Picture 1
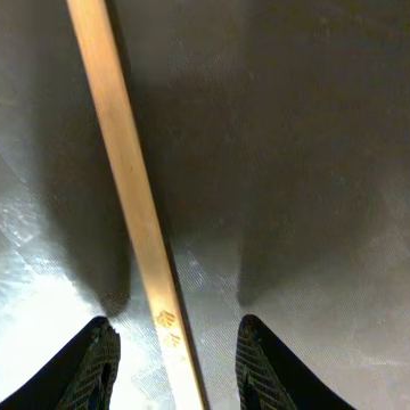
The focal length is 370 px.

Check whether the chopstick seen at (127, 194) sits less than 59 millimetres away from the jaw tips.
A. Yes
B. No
A. Yes
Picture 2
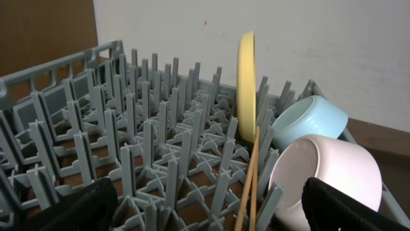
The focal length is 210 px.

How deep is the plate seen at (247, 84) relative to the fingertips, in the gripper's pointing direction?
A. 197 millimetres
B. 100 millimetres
A. 197 millimetres
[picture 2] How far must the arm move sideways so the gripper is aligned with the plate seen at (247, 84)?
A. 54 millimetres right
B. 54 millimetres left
A. 54 millimetres right
